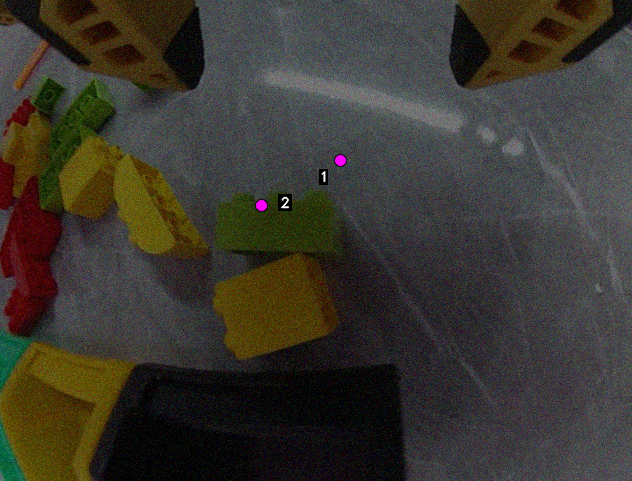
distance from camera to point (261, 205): 12.7 cm
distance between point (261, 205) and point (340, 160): 5.0 cm
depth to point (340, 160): 15.7 cm
